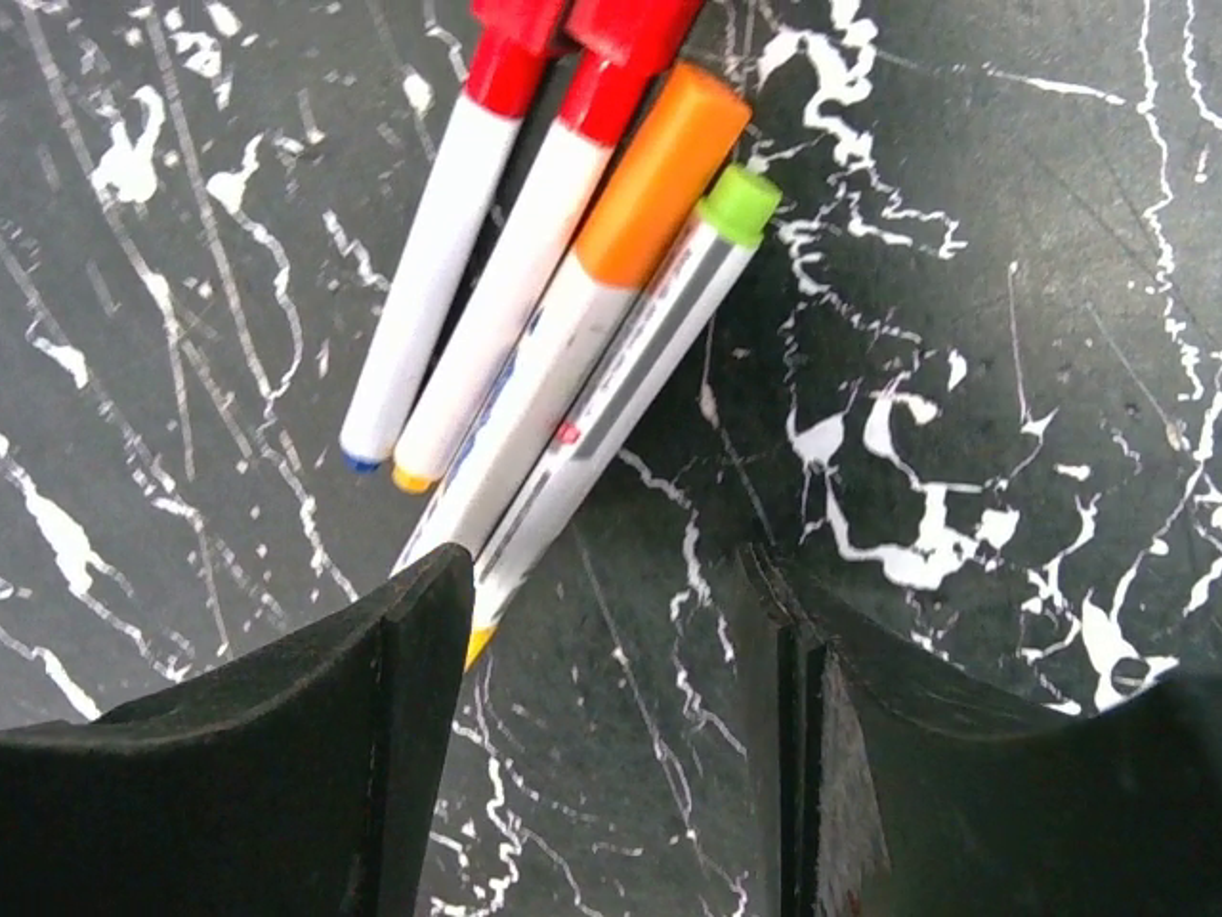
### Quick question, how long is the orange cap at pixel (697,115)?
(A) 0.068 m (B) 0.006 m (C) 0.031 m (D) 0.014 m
(C) 0.031 m

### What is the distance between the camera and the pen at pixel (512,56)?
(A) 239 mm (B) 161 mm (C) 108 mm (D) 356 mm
(C) 108 mm

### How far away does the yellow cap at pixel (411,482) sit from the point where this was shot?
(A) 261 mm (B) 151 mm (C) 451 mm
(B) 151 mm

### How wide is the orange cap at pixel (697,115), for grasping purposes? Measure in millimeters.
11 mm

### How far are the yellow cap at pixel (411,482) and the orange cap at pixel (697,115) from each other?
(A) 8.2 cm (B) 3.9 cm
(A) 8.2 cm

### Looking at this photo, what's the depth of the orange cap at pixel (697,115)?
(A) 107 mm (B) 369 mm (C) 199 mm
(A) 107 mm

